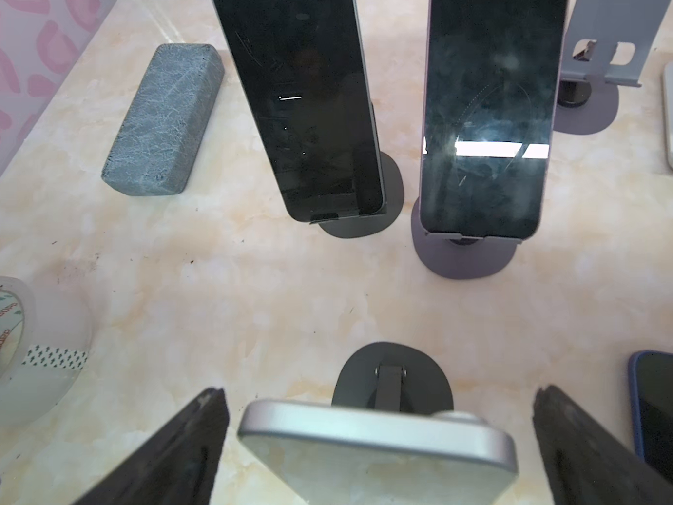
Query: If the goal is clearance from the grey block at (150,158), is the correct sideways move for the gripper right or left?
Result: Right.
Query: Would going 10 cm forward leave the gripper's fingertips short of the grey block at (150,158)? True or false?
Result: True.
